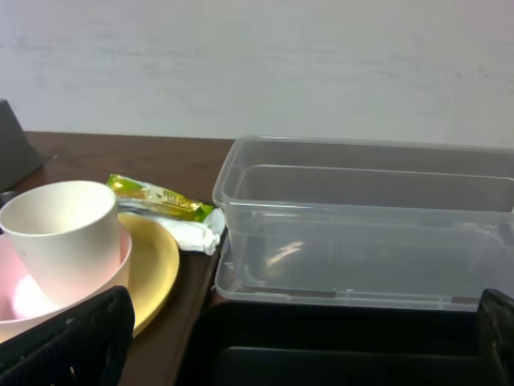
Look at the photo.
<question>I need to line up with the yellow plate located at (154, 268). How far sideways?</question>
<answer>left: 13.2 cm</answer>
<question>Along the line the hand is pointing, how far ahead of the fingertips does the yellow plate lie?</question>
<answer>approximately 18.3 cm</answer>
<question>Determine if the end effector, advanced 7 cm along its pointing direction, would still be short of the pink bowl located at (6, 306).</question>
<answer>yes</answer>
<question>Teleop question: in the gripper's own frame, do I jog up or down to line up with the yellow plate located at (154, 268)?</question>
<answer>down</answer>
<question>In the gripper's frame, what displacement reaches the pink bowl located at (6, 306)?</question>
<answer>left: 23.6 cm, down: 12.7 cm, forward: 13.9 cm</answer>
